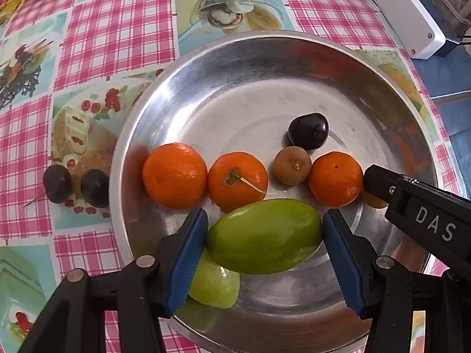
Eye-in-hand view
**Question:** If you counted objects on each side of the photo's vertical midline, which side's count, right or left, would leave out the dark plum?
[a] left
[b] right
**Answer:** a

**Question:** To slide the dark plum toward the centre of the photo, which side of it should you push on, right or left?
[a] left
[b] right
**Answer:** b

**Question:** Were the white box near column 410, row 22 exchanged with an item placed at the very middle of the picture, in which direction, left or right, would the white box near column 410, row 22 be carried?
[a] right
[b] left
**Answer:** b

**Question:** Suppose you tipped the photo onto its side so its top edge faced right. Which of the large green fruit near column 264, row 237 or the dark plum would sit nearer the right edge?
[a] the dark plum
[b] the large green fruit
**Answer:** a

